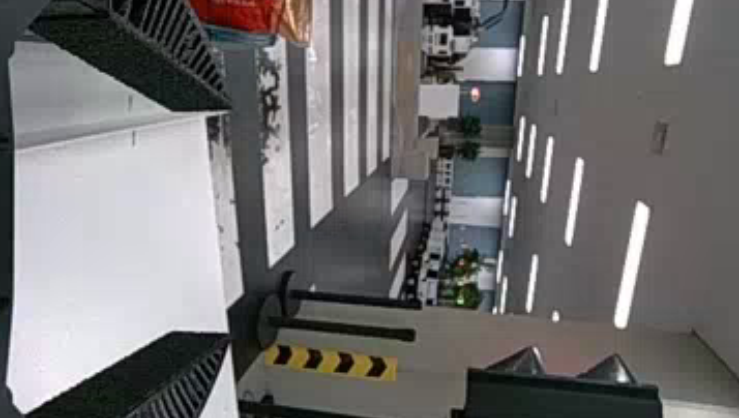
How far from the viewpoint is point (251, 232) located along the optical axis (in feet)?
7.960

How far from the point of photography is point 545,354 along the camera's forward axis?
262.9cm

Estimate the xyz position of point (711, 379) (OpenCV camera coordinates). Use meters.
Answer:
(1.903, 0.953, 2.369)

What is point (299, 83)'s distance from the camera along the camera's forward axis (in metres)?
2.941

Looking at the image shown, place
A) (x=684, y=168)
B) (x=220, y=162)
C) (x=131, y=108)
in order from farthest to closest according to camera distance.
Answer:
(x=684, y=168) → (x=220, y=162) → (x=131, y=108)

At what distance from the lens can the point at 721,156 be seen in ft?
8.929

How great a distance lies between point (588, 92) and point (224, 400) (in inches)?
250.08

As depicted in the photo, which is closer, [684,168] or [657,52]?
[684,168]

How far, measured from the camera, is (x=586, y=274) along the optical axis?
534.8cm

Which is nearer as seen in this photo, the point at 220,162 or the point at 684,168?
the point at 220,162

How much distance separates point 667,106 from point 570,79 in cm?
374.9

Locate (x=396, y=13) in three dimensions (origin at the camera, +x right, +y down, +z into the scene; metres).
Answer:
(0.375, -2.678, 6.189)

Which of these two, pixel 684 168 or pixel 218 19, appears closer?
pixel 218 19

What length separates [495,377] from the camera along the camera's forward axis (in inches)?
67.42

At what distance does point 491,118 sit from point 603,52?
7625mm

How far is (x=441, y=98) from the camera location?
8636 millimetres

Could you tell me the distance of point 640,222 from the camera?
12.520ft

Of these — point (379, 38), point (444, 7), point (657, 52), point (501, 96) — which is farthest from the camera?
point (501, 96)

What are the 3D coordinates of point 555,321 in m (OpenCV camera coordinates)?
(1.279, 0.776, 2.998)

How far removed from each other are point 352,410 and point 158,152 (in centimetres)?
245.7

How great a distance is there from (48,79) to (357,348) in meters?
2.519

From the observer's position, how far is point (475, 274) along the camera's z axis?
35.350 ft

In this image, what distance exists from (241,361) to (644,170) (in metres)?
3.639
